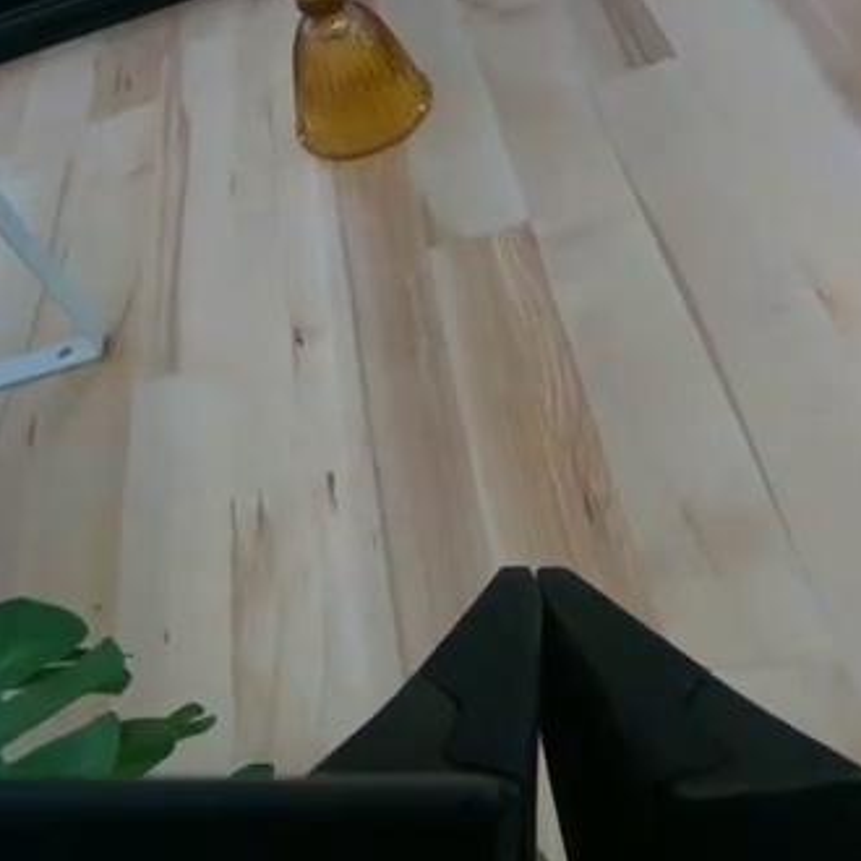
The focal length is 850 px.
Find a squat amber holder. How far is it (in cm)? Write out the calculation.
Location: (361, 82)
Edges: (296, 75), (413, 64)
Apparent span = sqrt((413 - 296)^2 + (75 - 64)^2) = 118 px
Real span: about 5.6 cm
Depth = focal length * real span / apparent span = 850 * 5.6 / 118 = 40.3 cm
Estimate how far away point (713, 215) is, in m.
0.333
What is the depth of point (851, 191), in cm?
32.2
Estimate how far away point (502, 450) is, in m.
0.296
